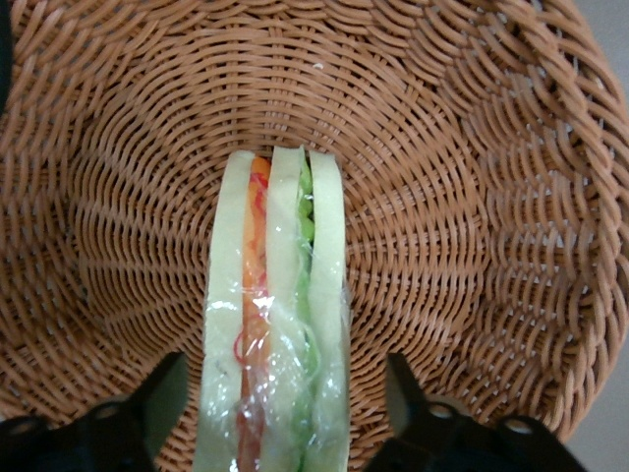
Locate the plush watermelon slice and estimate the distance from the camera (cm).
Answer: I don't see any plush watermelon slice in this image.
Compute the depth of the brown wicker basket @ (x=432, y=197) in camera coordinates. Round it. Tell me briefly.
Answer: 18cm.
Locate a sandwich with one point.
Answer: (x=275, y=344)
